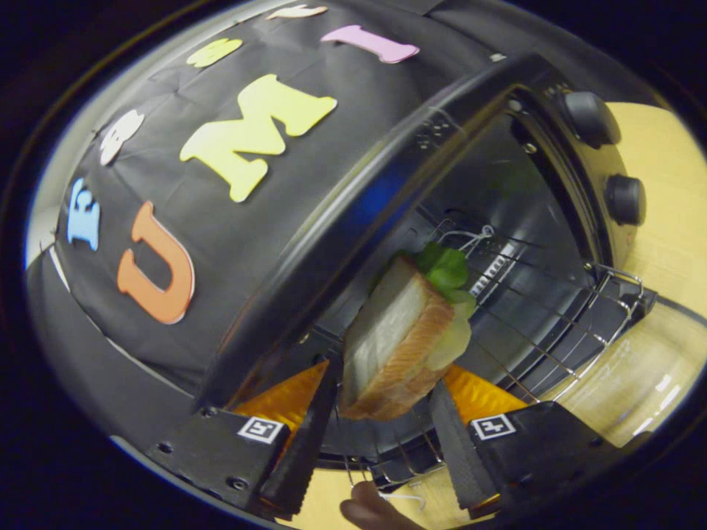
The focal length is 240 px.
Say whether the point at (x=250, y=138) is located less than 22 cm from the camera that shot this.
nope
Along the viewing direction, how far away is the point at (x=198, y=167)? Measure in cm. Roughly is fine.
48 cm
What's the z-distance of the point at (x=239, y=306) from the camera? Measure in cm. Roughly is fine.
57 cm
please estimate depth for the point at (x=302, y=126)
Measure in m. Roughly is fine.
0.48 m
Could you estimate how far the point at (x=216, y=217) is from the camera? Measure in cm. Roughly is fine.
52 cm
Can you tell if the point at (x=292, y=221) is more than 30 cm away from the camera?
yep
